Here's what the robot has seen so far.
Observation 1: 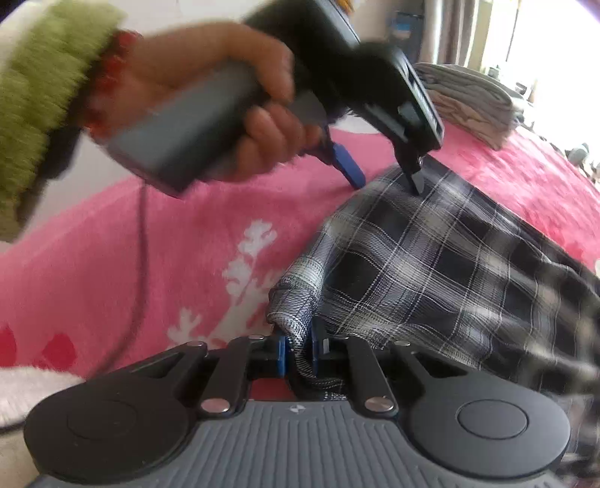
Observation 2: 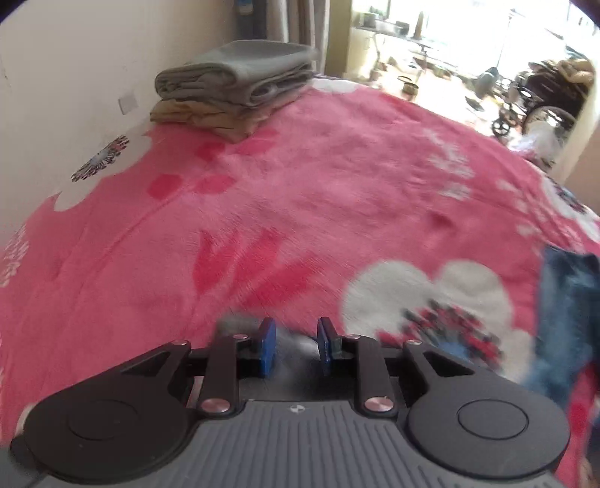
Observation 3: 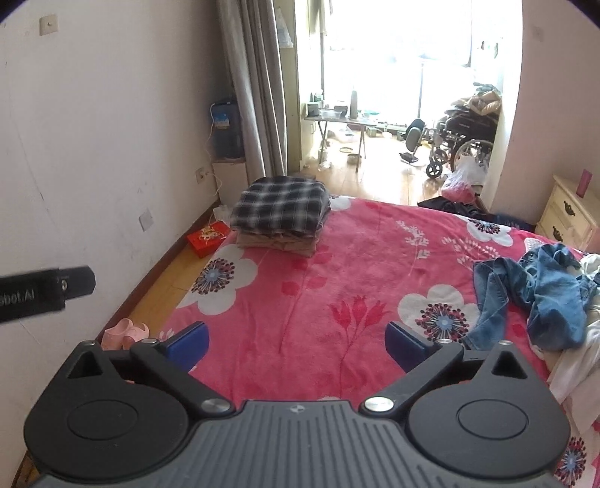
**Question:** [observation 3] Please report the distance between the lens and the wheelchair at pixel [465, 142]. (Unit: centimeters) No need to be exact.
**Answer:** 174 centimetres.

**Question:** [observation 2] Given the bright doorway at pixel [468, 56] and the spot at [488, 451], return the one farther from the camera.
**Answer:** The bright doorway at pixel [468, 56].

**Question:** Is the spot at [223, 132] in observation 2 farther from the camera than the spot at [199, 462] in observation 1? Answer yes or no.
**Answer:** Yes.

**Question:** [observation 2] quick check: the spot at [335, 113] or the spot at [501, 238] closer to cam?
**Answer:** The spot at [501, 238].

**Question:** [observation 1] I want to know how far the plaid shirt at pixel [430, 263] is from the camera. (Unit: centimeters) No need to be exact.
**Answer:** 19 centimetres.

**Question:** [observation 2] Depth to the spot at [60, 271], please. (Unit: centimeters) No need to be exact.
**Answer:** 23 centimetres.

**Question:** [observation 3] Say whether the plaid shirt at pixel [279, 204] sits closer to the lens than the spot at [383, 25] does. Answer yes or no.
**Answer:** Yes.

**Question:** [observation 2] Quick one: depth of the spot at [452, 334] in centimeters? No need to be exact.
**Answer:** 22 centimetres.

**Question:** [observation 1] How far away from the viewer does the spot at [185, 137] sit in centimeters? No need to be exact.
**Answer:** 10 centimetres.

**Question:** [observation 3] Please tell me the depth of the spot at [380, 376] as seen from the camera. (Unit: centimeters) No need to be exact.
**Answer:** 48 centimetres.

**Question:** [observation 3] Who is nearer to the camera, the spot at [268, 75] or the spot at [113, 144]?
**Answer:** The spot at [113, 144].

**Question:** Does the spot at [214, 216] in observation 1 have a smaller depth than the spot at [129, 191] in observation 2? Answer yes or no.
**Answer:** Yes.

